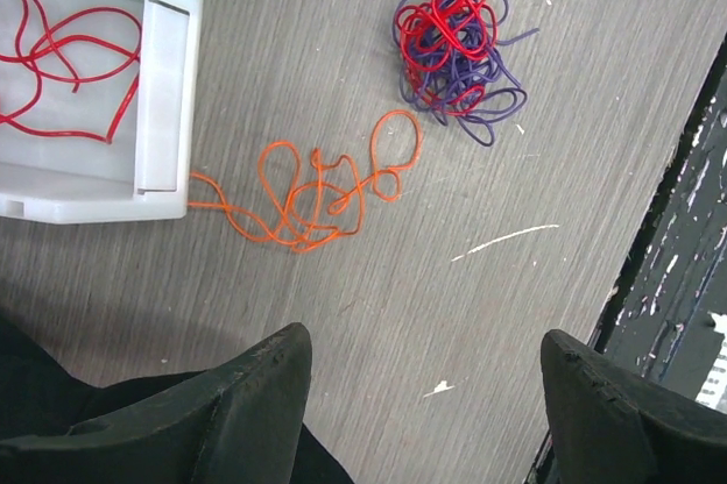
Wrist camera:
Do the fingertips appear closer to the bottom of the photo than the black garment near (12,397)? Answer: No.
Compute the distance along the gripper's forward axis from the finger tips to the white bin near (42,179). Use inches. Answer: Estimated 5 in.
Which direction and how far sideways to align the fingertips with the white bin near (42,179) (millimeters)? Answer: It's 198 mm to the left.
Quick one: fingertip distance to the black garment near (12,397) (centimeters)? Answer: Around 19 cm, I'd say.
